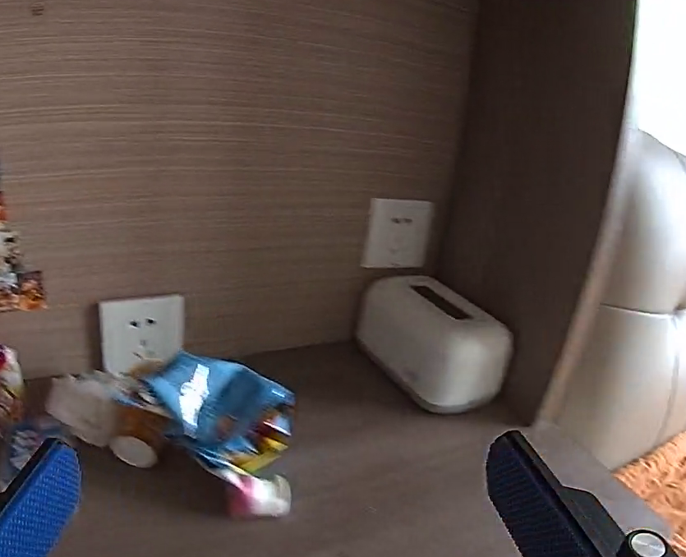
Operator: What's the camera's distance to the spot at (x=590, y=108)? Give it in centimeters. No need to be exact. Use a full sentence.
Robot: The spot at (x=590, y=108) is at a depth of 43 centimetres.
Operator: What distance separates the blue bag at (x=219, y=398) from the camera? Give it in centimeters. No need to be exact. Use a full sentence.
Robot: The blue bag at (x=219, y=398) sits 35 centimetres from the camera.
Operator: Find which of the spot at (x=29, y=163) and the spot at (x=411, y=191) lies farther from the camera. Use a full sentence.
Robot: Seen from the camera, of the spot at (x=29, y=163) and the spot at (x=411, y=191) the further one is the spot at (x=411, y=191).
